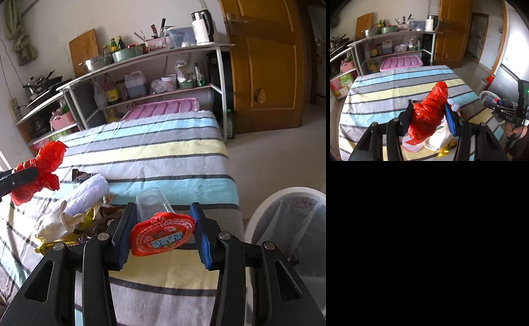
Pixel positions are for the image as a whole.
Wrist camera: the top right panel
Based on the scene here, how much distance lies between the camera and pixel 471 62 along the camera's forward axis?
2209 mm

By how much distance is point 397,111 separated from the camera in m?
0.21

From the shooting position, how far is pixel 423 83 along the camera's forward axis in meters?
0.32

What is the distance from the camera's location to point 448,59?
53.80 inches

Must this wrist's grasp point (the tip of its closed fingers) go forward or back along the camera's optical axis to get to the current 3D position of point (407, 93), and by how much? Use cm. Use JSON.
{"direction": "forward", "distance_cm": 13.5}

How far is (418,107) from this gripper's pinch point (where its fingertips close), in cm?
3.6

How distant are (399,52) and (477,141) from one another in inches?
47.96

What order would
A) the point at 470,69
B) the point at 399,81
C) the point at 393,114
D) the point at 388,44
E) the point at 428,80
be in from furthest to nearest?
the point at 470,69 → the point at 388,44 → the point at 428,80 → the point at 399,81 → the point at 393,114

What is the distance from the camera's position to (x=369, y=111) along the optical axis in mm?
183

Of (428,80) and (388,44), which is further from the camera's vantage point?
(388,44)

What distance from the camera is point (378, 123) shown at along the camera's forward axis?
0.16 metres

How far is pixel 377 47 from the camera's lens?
0.83 m

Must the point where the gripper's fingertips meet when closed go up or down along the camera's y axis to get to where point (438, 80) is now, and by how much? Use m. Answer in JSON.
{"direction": "up", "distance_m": 0.058}

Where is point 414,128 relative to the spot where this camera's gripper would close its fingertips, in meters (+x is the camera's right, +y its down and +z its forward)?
(-0.017, 0.021, -0.046)

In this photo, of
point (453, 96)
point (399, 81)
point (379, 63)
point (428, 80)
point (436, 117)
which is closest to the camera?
point (436, 117)

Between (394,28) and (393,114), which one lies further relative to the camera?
(394,28)

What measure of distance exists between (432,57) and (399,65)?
1.586ft

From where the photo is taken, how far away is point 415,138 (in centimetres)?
8.2

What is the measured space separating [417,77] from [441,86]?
23.1 centimetres

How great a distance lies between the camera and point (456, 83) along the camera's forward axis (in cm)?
33.7

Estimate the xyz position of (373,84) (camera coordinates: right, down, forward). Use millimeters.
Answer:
(-245, -1, 278)

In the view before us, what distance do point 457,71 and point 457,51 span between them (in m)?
0.42

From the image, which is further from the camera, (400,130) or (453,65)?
(453,65)

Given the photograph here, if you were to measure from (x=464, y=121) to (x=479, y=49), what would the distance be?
3.97 metres

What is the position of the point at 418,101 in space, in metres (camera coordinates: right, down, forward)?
(-0.030, 0.050, 0.230)

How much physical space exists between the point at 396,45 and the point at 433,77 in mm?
1069

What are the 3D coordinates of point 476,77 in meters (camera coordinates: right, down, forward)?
(1.072, -0.175, 1.462)
